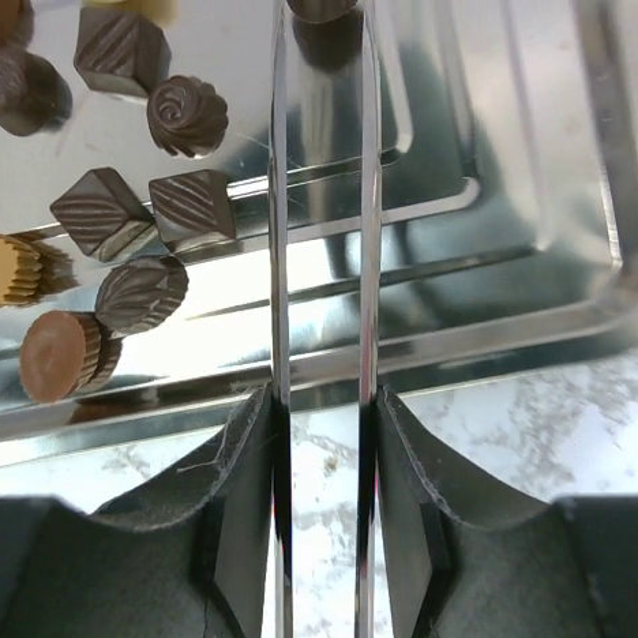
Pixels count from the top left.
> If you covered the left half of this photo with your hand, would most of the tray located at [535, 251] still be visible?
1) yes
2) no
1
> To fix the centring error on the chocolate located at [187, 116], should the camera be rotated right or left?
1) left
2) right
1
